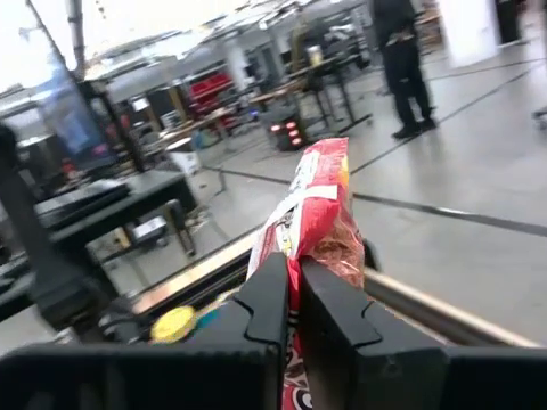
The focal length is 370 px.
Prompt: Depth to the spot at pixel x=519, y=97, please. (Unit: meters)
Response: 3.671

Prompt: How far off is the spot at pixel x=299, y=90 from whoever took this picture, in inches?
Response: 200.9

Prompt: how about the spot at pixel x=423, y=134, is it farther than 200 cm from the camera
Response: yes

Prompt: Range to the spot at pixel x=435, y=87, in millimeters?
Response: 5303

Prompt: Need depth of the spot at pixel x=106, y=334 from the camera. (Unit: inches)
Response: 23.3

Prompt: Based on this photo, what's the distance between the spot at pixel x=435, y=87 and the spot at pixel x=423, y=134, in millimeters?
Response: 1963

